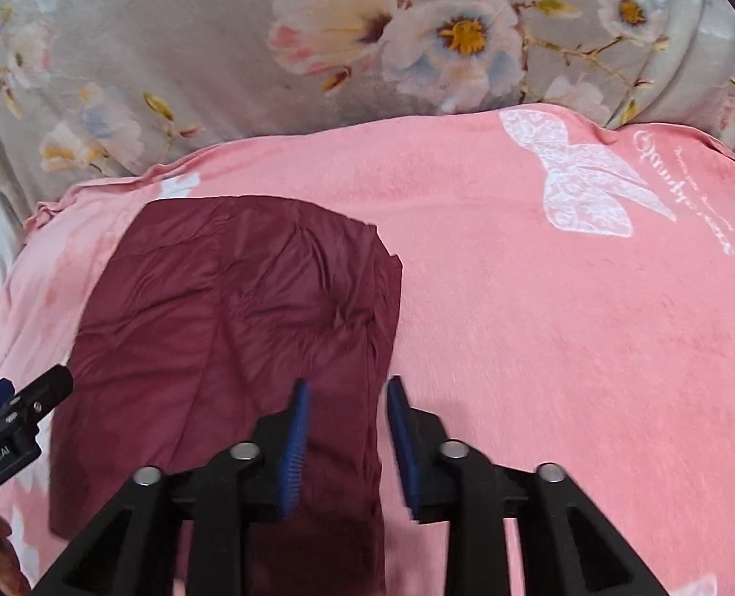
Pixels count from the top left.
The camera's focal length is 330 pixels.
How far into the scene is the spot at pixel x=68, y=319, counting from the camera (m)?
0.325
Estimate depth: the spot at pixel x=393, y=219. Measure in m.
0.329
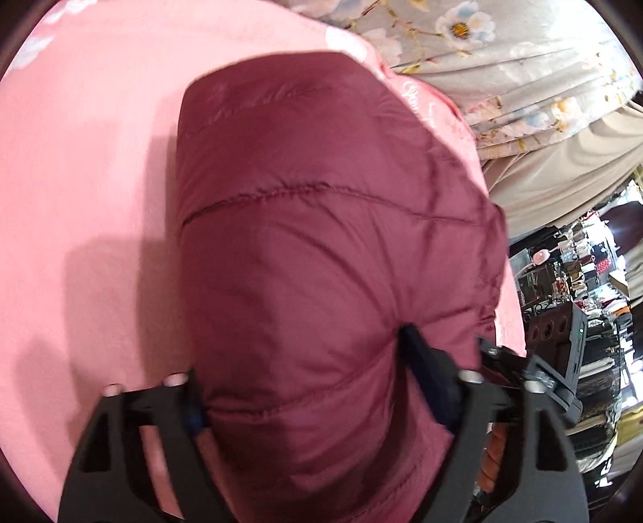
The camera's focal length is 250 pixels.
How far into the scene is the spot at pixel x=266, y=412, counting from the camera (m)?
0.064
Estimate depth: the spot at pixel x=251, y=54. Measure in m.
0.231
